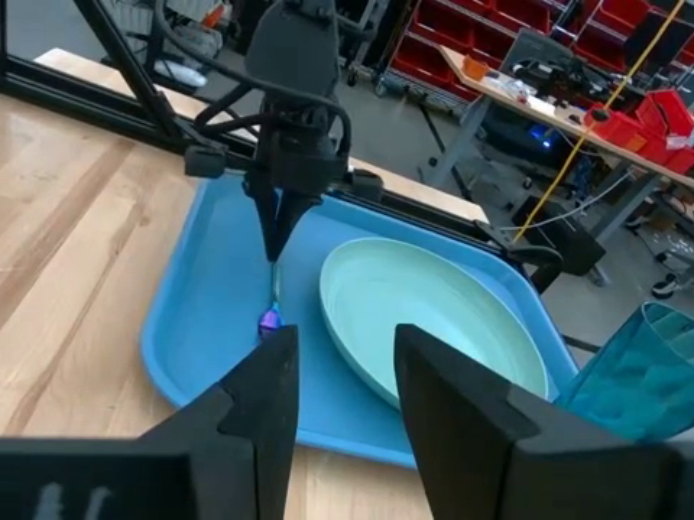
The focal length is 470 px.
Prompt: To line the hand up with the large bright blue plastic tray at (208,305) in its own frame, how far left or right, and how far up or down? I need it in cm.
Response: 8.9 centimeters to the left / 12.1 centimeters down.

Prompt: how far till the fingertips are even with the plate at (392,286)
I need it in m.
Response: Approx. 0.378 meters.

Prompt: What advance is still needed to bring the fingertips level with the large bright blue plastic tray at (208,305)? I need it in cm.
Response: Approx. 26.8 centimeters.

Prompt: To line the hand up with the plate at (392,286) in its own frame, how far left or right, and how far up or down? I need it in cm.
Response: 9.1 centimeters to the right / 15.1 centimeters down.

